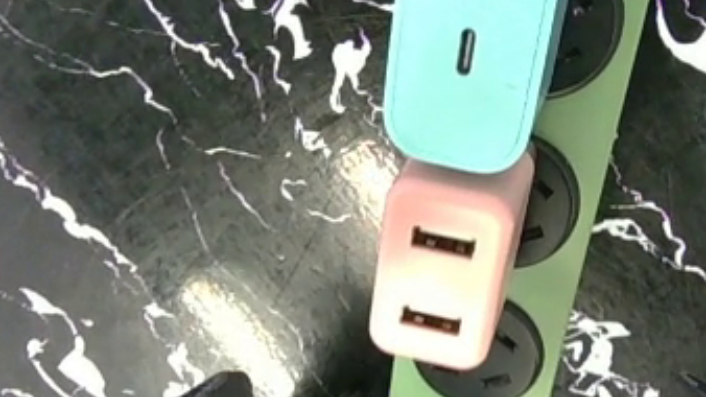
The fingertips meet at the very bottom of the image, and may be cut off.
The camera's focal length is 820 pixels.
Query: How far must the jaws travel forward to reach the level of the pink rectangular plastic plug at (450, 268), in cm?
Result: Roughly 2.6 cm.
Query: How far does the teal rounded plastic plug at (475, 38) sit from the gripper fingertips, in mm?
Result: I'd put it at 63 mm.
